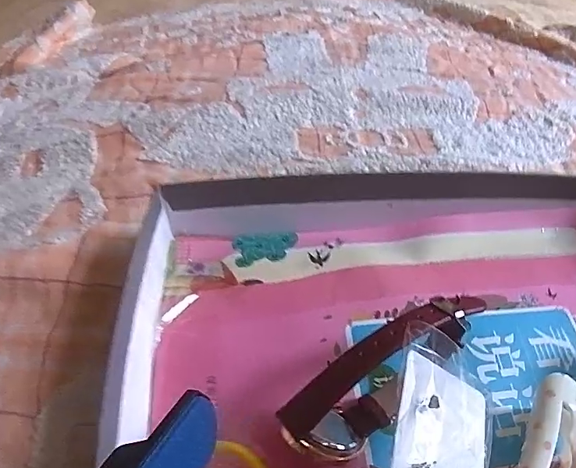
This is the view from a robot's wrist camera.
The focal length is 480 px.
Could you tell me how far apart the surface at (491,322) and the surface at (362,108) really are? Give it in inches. Around 9.0 in, point to point.
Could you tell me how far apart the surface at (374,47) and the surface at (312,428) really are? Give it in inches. Around 17.3 in, point to point.
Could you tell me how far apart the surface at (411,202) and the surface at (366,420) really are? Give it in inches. Around 5.2 in, point to point.
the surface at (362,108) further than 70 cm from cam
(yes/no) No.
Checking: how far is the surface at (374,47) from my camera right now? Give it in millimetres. It's about 495 mm away.
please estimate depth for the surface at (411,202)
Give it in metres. The surface at (411,202) sits about 0.270 m away.
